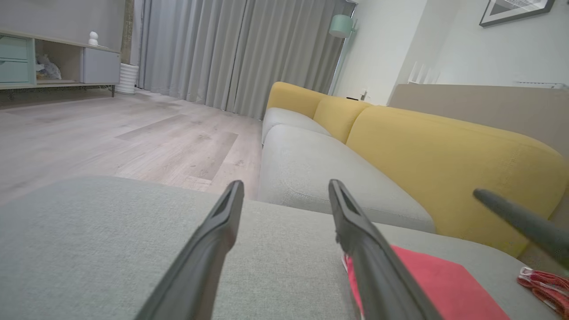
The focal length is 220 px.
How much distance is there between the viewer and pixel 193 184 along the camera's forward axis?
1138mm

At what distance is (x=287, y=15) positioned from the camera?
3.157 metres

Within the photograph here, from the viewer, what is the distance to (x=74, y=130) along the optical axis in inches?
52.75

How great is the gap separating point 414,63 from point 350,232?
6.968 feet

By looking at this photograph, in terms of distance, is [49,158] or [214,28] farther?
[214,28]

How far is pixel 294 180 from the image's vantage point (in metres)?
0.674

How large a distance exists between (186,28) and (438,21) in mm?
3138

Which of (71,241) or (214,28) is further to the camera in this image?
(214,28)

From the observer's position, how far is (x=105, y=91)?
8.159 ft

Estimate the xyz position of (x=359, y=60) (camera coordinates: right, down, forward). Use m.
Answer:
(0.907, -1.323, 2.596)

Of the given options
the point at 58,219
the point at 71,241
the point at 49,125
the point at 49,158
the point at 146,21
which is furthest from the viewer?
the point at 146,21

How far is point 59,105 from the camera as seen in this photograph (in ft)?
5.489

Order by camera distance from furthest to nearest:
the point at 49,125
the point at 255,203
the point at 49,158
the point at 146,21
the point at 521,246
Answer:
the point at 146,21 → the point at 49,125 → the point at 49,158 → the point at 521,246 → the point at 255,203

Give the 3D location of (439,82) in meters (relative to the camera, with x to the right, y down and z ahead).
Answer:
(1.212, -0.676, 1.650)

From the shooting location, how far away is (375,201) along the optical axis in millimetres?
679

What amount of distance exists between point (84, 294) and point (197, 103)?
12.087 ft

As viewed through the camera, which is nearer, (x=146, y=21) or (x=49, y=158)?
(x=49, y=158)

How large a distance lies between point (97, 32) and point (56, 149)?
2116mm

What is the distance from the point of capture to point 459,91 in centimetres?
115.8

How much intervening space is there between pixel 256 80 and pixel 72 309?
3611mm

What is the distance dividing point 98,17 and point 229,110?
6.143 feet

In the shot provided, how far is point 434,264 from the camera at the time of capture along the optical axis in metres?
0.296

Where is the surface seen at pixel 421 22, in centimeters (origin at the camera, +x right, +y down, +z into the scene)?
(105.7, -113.4, 161.4)
